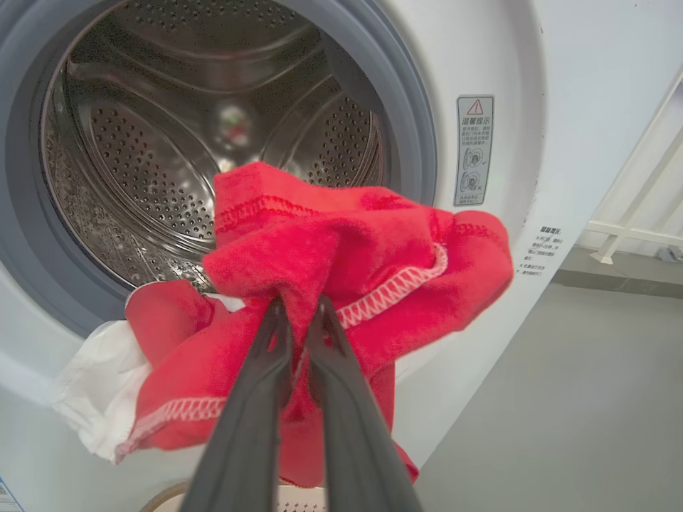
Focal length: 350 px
Q: Depth ordering question: the spot at (24, 424) in front of the spot at (543, 365) relative to the camera? Yes or no?
A: yes
Q: Depth ordering question: the spot at (310, 87) in front of the spot at (551, 341) relative to the camera? Yes or no?
A: yes
Q: Depth ordering question: the spot at (659, 57) in front of the spot at (34, 382) relative to the camera? Yes or no?
A: yes
Q: is the camera less than 14 centimeters away from the spot at (427, 131)
Yes or no?
A: no
Q: Give an estimate of the distance between the spot at (310, 87) and the spot at (659, 57). (in cm) Number only.
A: 39.9
Q: Tell me how far it is between the spot at (543, 365) and the spot at (551, 341). (in cm) Number only.
A: 12.9
